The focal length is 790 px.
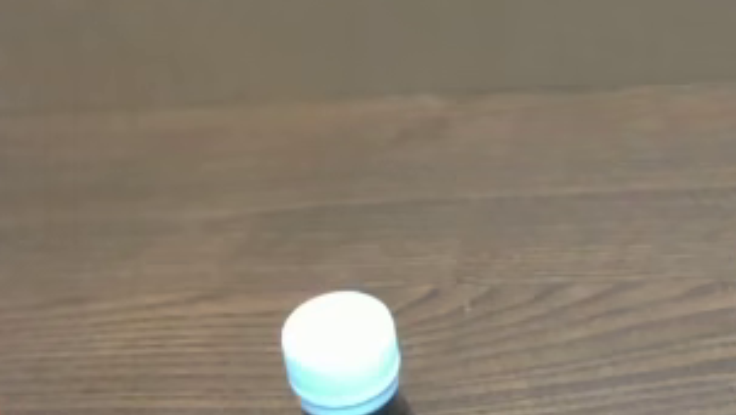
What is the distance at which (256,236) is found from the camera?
46.5cm

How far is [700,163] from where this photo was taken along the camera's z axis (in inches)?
18.51

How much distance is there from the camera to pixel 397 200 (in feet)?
1.57

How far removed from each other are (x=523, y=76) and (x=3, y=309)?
37.9 cm

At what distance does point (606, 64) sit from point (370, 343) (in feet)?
1.45

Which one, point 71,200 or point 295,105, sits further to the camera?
point 295,105

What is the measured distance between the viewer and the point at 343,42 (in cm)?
60.4

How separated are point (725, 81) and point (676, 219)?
204 mm

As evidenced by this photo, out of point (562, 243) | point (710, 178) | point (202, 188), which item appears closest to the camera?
point (562, 243)

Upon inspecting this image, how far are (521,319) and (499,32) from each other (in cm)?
28.2

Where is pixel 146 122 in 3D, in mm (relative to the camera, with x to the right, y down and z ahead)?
(-169, -66, 636)

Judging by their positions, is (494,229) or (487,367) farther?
(494,229)

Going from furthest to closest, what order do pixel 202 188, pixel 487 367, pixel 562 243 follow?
pixel 202 188, pixel 562 243, pixel 487 367

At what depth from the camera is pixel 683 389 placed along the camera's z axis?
1.031 ft

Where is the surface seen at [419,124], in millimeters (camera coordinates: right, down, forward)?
(38, -59, 570)

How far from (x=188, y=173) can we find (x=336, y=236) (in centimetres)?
14.6

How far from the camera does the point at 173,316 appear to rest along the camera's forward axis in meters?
0.41

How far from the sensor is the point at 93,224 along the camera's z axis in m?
0.50

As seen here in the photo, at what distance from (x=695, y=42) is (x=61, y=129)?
0.49 metres

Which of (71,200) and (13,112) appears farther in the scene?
(13,112)

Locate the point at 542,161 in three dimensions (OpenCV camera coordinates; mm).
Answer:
(113, -30, 499)

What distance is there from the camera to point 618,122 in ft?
1.75

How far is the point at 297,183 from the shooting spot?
0.52 metres
